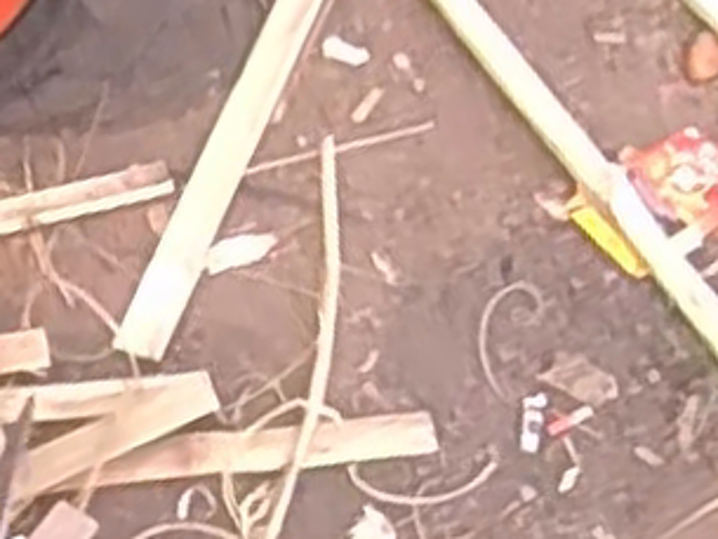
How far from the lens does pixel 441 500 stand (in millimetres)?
882

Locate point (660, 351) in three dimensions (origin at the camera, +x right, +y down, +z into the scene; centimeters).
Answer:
(17.2, 4.7, 94.0)

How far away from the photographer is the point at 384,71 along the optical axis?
1050 mm

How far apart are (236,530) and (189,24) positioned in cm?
36.6

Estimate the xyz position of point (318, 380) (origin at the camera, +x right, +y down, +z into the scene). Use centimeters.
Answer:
(-2.3, 6.3, 91.1)

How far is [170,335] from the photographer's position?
921 mm

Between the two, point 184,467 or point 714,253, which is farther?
point 714,253

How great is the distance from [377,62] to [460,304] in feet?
0.635

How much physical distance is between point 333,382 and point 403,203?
0.138 meters

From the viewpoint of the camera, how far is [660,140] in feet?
3.349

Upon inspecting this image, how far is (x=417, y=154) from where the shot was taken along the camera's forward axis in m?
1.014

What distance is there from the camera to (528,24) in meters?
1.091

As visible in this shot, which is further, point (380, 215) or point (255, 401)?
point (380, 215)

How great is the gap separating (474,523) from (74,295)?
0.266m

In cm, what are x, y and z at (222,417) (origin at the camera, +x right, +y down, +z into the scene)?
(-7.6, 8.2, 88.4)

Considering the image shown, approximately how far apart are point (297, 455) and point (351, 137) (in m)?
0.232

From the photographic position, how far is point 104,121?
1005 millimetres

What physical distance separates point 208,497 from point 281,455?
0.047 m

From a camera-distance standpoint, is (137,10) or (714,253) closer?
(137,10)

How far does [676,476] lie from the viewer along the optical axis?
899mm

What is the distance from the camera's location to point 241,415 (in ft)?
2.905
